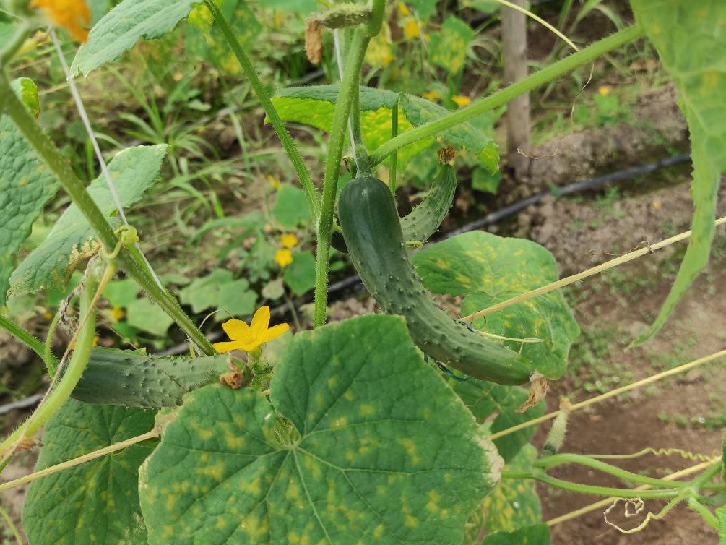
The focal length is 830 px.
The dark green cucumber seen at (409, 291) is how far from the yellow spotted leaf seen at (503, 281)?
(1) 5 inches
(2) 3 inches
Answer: (1) 5 inches
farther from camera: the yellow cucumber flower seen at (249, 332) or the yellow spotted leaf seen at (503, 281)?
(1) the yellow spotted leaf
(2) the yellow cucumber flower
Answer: (1) the yellow spotted leaf
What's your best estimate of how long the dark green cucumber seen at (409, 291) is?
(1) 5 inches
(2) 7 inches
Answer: (1) 5 inches
